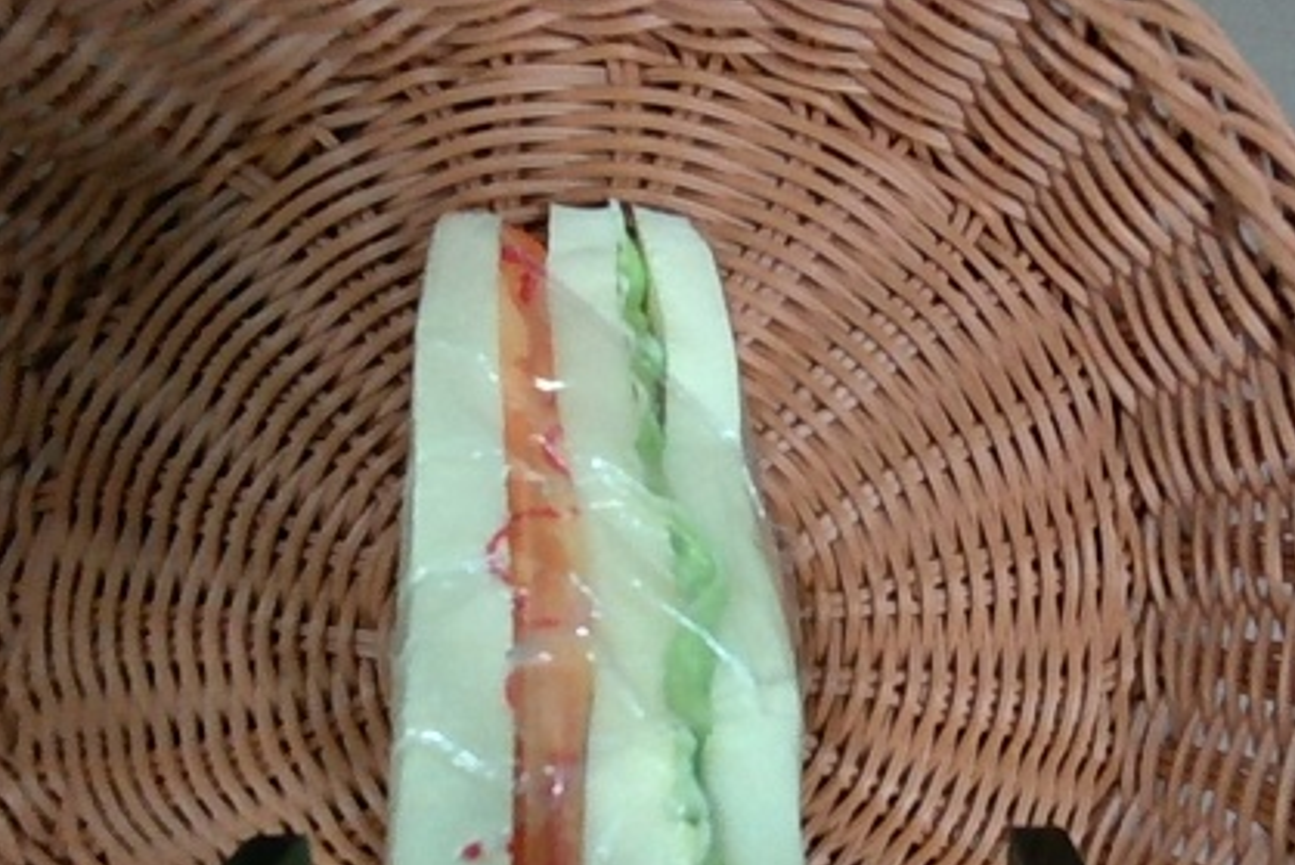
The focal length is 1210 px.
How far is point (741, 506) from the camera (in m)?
0.177
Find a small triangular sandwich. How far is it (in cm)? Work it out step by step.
Pixel: (608, 702)
Edges: (395, 685), (797, 685)
Size in the image = 797 - 395 = 402 px
True size: about 4.9 cm
Depth = focal length * true size / size in the image = 1210 * 4.9 / 402 = 14.7 cm
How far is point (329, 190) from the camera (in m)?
0.221
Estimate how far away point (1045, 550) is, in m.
0.240
